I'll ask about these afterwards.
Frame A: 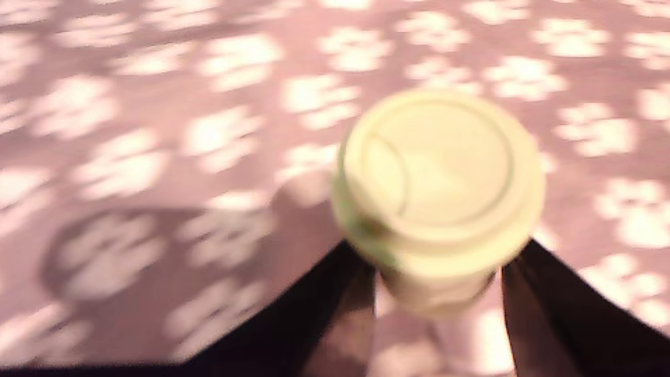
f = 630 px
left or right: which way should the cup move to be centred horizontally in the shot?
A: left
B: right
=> A: left
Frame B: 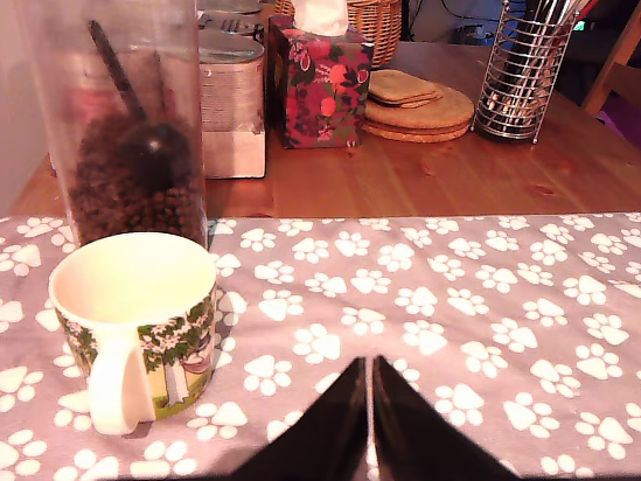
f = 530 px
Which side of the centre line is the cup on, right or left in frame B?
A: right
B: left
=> B: left
